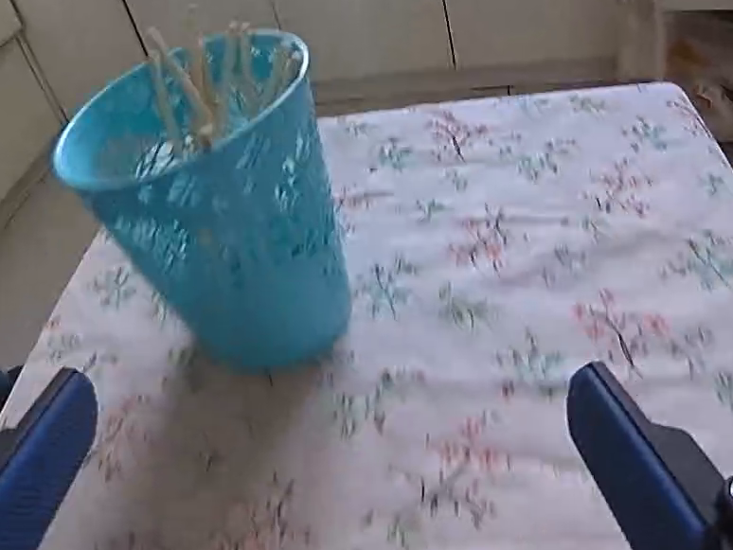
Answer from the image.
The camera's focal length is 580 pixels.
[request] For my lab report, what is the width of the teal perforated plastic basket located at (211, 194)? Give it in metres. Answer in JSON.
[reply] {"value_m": 0.112}
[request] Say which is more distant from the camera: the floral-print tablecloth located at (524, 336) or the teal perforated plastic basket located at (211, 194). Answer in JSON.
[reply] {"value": "floral-print tablecloth"}
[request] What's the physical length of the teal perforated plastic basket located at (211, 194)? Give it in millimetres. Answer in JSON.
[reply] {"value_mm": 178}
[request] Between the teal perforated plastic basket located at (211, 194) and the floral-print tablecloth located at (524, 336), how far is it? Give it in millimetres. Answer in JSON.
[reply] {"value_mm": 183}
